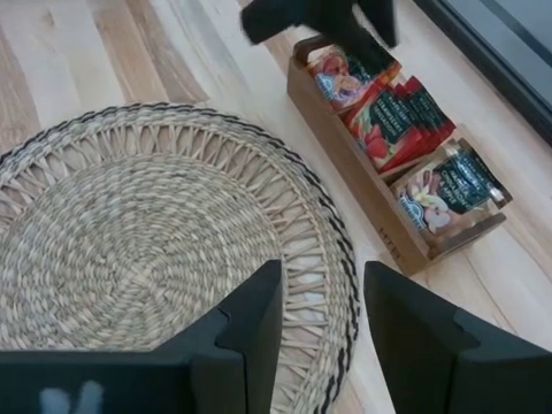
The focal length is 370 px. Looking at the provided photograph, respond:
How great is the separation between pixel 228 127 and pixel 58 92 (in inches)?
7.38

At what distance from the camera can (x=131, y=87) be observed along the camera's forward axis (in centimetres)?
41.4

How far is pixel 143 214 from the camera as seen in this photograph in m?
0.343

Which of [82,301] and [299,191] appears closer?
[82,301]

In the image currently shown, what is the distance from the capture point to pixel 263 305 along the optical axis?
76 millimetres

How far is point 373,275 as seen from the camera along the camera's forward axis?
3.77 inches

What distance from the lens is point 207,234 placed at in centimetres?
33.6

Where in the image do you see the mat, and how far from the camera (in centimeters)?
[127,253], 32.4 centimeters

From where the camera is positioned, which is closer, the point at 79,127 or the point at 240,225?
the point at 240,225

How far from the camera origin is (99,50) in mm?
438

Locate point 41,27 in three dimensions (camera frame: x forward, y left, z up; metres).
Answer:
(0.451, 0.277, 0.213)

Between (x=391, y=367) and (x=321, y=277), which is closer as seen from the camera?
(x=391, y=367)

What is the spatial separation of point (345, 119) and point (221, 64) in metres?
0.178

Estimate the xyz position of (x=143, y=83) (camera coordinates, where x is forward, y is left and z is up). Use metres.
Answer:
(0.418, 0.146, 0.137)

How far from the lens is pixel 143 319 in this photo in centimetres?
30.0

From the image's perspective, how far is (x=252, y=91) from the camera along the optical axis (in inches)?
16.56

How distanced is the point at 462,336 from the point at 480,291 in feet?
1.008

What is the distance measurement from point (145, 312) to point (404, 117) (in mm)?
273
